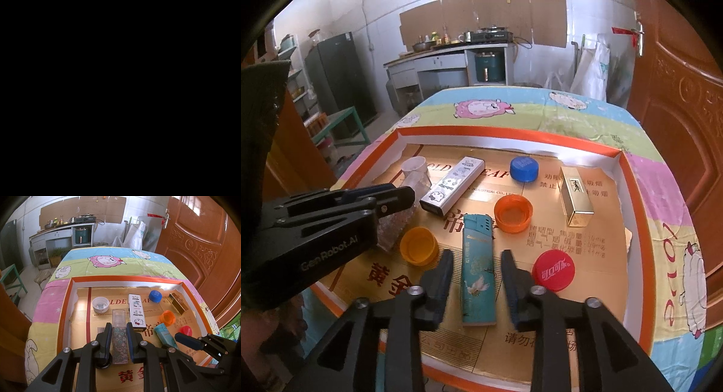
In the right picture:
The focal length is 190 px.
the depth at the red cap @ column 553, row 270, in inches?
Close to 4 in.
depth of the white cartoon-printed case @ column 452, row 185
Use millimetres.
165 mm or so.
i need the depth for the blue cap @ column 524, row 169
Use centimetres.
Around 17 cm.
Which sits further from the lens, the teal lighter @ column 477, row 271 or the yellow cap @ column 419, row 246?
The yellow cap is further away.
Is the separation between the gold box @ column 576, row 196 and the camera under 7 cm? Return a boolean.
False
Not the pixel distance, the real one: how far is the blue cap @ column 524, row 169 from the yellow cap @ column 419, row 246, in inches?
That's roughly 5 in.
